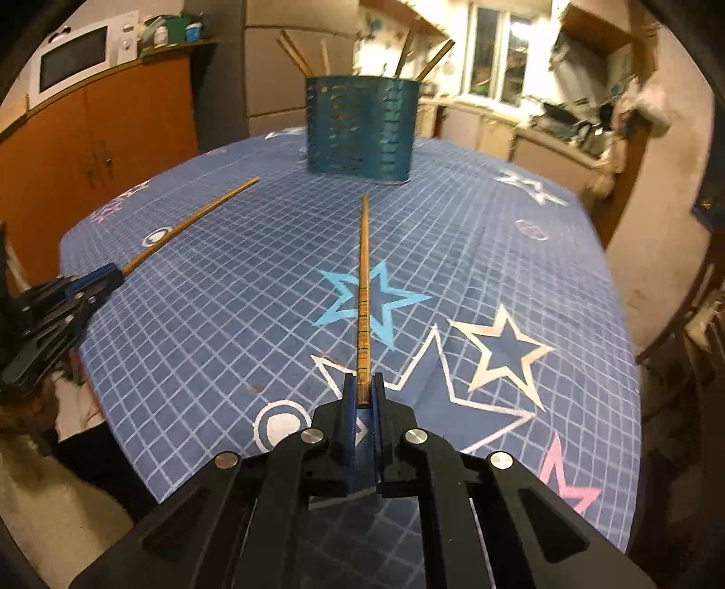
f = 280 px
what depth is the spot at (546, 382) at About 134 millimeters from the camera.
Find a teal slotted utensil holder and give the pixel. (360, 132)
